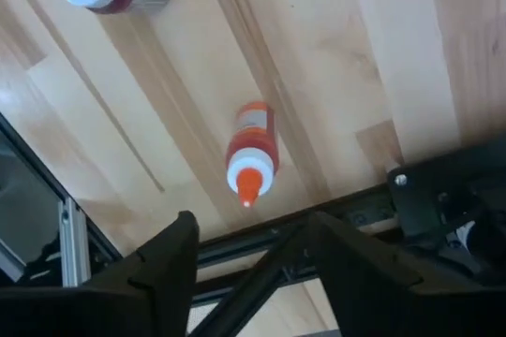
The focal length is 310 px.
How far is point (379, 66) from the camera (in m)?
0.227
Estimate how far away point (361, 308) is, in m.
0.074
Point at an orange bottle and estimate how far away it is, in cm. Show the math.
Pixel: (249, 153)
Edges: (227, 153), (277, 153)
Apparent span = 277 - 227 = 50 px
True span: about 3.2 cm
Distance from the camera = focal length * true span / apparent span = 310 * 3.2 / 50 = 19.8 cm
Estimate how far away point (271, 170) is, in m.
0.177
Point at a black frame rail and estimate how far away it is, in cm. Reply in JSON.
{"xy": [450, 187], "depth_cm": 24.1}
